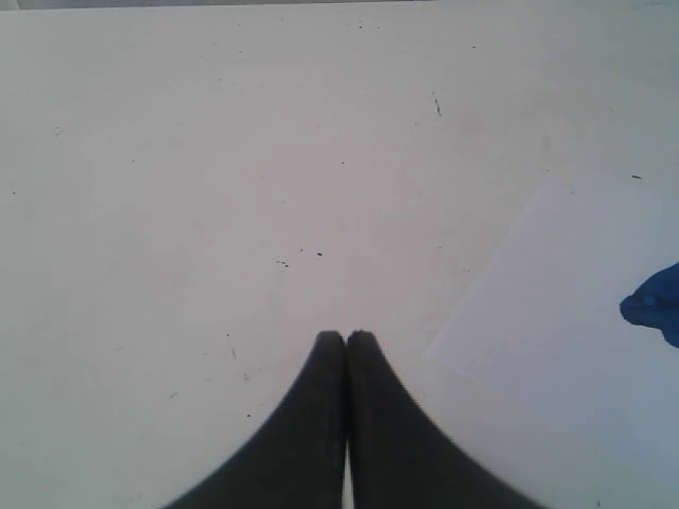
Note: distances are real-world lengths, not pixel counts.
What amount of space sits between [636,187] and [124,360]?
355mm

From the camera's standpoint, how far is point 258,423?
24.9 centimetres

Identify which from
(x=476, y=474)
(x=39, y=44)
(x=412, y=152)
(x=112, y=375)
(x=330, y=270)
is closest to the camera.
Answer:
(x=476, y=474)

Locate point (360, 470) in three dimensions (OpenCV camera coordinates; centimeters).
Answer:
(0.3, 3.4, 7.4)

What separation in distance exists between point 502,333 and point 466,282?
0.04 meters

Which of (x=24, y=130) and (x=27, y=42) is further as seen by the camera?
(x=27, y=42)

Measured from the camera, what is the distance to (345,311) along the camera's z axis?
0.30m

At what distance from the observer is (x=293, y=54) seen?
0.56m

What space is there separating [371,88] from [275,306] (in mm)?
275

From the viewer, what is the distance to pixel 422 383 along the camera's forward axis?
262 mm

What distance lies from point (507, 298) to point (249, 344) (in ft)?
0.49

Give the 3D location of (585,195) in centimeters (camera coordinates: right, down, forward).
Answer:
(17.5, -2.5, 37.2)

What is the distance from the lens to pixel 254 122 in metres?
0.46

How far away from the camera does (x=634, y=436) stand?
24.0cm

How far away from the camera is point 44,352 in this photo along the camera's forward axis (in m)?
0.28

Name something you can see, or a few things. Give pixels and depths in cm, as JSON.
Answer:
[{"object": "flat white paper", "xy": [551, 318], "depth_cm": 29.2}]

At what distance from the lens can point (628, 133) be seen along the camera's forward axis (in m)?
0.43

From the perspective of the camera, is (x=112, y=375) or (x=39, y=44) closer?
(x=112, y=375)
